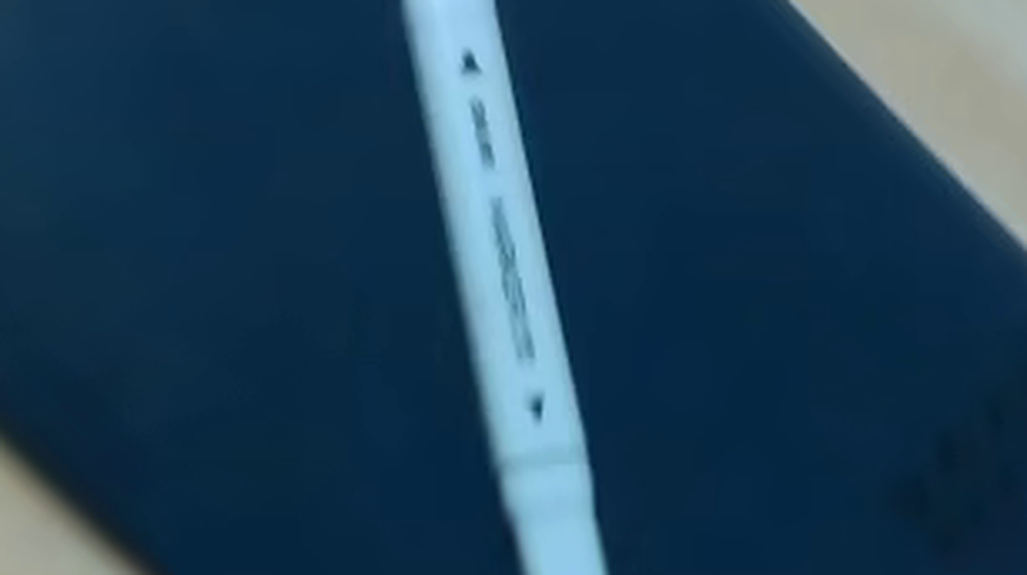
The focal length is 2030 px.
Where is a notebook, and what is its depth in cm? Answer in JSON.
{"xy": [122, 178], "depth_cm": 34.7}
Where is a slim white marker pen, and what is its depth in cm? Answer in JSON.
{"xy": [510, 312], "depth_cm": 34.0}
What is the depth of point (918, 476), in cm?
36.9
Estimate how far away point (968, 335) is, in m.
0.374
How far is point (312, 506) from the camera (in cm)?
34.6
